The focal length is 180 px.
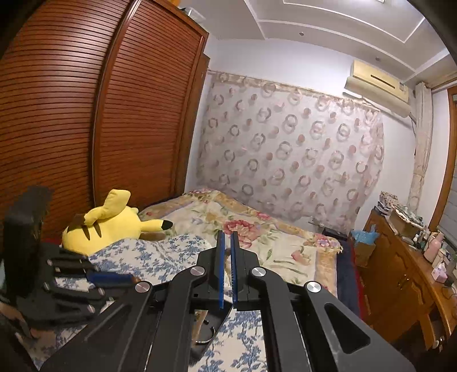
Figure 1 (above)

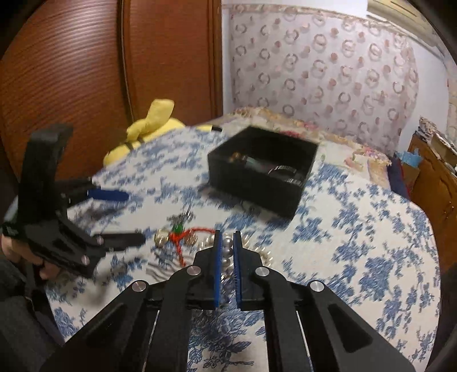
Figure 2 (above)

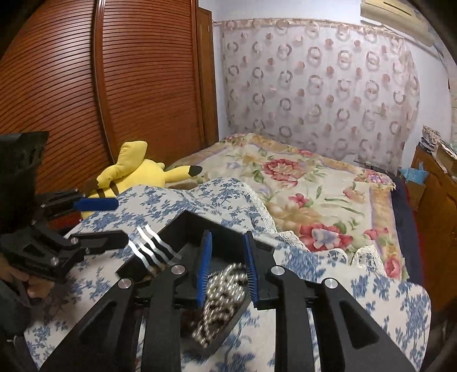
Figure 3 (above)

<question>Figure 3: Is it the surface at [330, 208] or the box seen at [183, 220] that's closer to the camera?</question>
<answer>The box seen at [183, 220]</answer>
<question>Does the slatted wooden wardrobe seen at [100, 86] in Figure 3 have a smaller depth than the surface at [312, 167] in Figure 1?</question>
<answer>Yes</answer>
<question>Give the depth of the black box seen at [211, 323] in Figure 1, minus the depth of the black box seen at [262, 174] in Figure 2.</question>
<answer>0.3 ft</answer>
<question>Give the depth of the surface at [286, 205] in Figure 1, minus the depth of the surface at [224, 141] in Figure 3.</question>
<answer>2.5 ft</answer>
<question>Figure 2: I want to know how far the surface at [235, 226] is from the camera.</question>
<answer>0.7 ft</answer>
